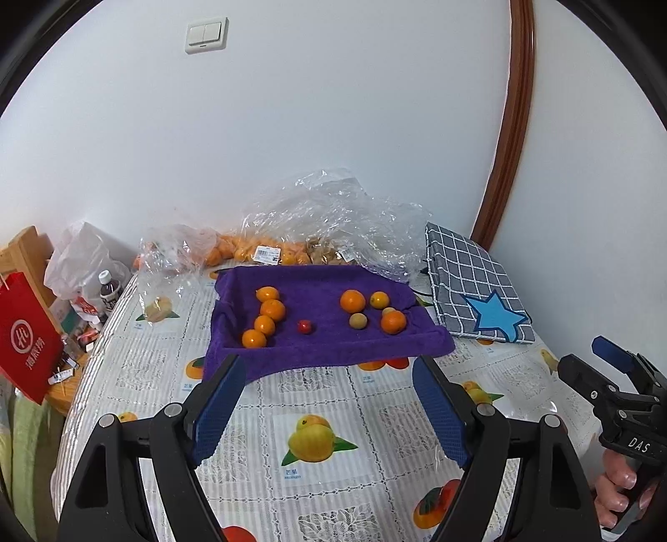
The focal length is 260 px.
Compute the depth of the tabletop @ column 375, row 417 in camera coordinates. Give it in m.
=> 0.293m
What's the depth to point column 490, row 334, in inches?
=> 16.1in
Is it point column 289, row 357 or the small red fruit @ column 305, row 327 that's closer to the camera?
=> Point column 289, row 357
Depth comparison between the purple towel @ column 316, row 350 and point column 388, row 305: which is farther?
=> Point column 388, row 305
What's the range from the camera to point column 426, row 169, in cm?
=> 59.2cm
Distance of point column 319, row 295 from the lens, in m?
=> 0.478m
